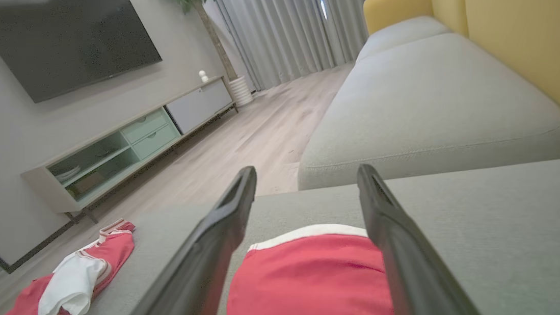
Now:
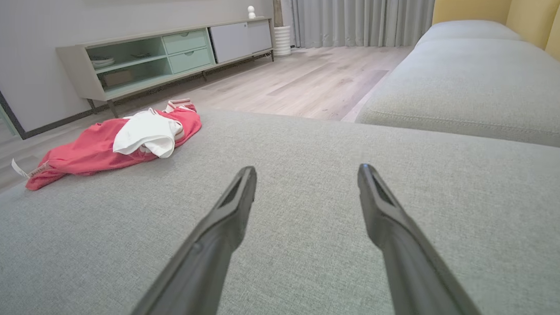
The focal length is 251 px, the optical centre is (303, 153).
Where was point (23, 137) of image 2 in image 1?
[9, 271]
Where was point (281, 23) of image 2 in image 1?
[234, 76]
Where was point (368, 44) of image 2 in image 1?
[321, 68]
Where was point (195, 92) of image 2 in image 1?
[169, 169]
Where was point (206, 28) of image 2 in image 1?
[162, 107]
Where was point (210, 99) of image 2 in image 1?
[183, 172]
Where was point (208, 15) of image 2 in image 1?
[162, 92]
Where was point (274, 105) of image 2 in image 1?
[243, 161]
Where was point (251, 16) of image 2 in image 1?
[204, 79]
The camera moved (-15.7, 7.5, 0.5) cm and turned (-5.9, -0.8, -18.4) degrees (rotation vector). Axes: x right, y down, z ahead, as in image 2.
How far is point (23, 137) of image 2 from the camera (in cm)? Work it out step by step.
In image 1: (9, 271)
Lens distortion: too large to triangulate
Estimated depth ≈ 155.5 cm
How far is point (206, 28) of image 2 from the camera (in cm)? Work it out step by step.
In image 1: (162, 107)
Lens distortion: small
Corrected for the turn = (162, 107) rotated by (5.9, 0.8, 18.4) degrees = (188, 37)
Parallax in x = 188 - 206 = -18 px
Pixels from centre = 188 - 303 = -115 px
Depth = (focal length × move right - pixels from centre × move ahead) / parallax = (251 × (-15.7) - (-115) × 0.5) / (-18) = (-3940.7 - (-57.5)) / (-18) = -3883.2 / (-18) = 215.7 cm
